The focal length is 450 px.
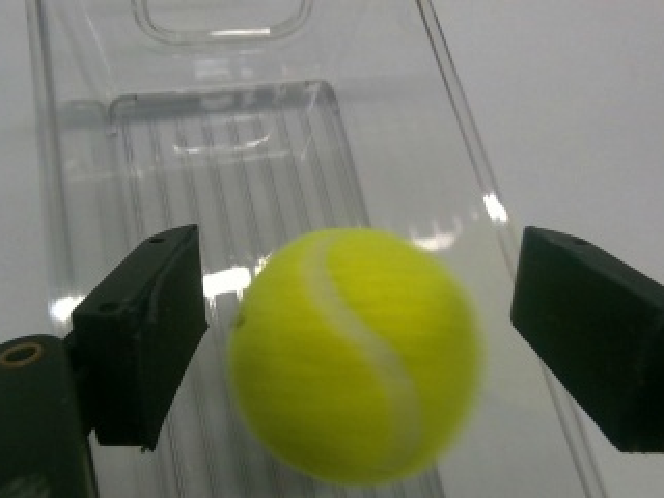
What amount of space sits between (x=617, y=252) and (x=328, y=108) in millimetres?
147

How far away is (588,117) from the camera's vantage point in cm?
23.0

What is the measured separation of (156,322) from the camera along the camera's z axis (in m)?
0.071

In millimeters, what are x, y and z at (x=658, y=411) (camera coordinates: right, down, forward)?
(54, 27, 76)

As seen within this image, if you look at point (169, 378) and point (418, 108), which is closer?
point (169, 378)

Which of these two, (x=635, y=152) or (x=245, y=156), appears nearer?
(x=245, y=156)

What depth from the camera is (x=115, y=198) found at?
0.543 feet

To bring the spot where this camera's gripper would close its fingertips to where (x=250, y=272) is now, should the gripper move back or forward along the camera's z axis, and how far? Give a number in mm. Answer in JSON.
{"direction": "forward", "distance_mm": 57}

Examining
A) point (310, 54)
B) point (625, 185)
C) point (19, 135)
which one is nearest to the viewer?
point (19, 135)

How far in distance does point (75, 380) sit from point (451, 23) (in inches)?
9.10

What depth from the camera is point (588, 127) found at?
0.747ft

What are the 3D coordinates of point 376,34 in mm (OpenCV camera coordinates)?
(21, -102, 215)

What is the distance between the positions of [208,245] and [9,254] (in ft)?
0.227

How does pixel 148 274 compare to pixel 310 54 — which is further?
pixel 310 54

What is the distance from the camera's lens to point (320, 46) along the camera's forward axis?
0.670 ft

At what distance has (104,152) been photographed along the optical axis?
0.169m

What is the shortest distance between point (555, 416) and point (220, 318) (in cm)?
13.7

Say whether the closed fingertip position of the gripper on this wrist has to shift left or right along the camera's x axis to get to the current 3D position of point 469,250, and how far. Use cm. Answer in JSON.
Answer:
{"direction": "right", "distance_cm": 5.3}

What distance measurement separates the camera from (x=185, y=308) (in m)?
0.086

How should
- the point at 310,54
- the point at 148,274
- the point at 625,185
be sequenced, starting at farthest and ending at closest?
the point at 625,185
the point at 310,54
the point at 148,274

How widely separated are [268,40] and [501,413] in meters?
0.184

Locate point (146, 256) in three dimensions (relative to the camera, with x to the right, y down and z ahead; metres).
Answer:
(-0.034, 0.001, 0.081)

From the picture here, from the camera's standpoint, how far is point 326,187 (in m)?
0.186

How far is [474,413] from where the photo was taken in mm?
175

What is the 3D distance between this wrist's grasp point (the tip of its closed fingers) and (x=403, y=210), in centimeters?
8.6

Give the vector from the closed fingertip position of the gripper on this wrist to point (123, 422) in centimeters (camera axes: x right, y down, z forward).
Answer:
(-3.7, 2.5, -4.4)

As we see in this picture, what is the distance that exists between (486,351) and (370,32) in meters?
0.154
